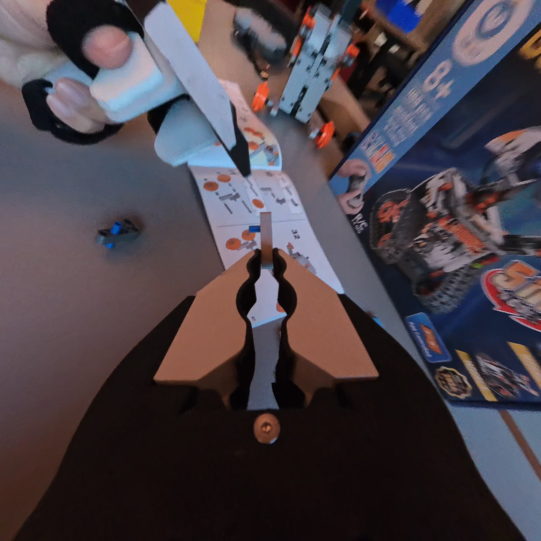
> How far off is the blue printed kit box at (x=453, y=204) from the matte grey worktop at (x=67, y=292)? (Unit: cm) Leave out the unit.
32.4
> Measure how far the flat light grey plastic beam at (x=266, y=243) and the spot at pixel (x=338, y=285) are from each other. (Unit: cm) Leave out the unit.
13.9
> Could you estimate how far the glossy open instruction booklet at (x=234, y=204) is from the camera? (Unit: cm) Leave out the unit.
24.1
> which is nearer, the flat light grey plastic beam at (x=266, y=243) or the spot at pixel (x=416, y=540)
spot at pixel (x=416, y=540)
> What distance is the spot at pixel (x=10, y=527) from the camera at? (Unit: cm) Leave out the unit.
10.4
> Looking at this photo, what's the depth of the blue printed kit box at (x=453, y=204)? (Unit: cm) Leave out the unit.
21.4
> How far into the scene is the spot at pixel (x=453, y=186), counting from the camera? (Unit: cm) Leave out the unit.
21.2
